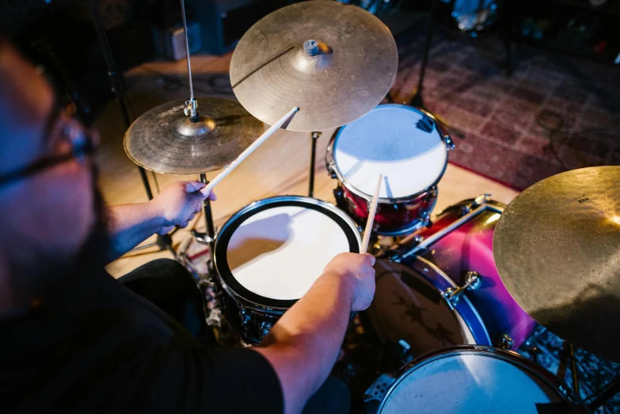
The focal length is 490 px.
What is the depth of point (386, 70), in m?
1.155
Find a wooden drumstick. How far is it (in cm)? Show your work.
Location: (248, 151)
Opposite edges: (202, 193), (297, 107)
Apparent size = √((297 − 202)² + (193 − 107)²) = 128 px
Actual size ≈ 28.4 cm
Distance = focal length × actual size / apparent size = 490 × 28.4 / 128 = 108.7 cm
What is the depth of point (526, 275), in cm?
88.9
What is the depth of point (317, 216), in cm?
117.1
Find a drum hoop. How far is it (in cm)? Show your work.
Location: (491, 353)
Opposite edges: (405, 364), (570, 389)
Apparent size = √((570 − 405)² + (389 − 364)²) = 167 px
Actual size ≈ 32.5 cm
Distance = focal length × actual size / apparent size = 490 × 32.5 / 167 = 95.4 cm
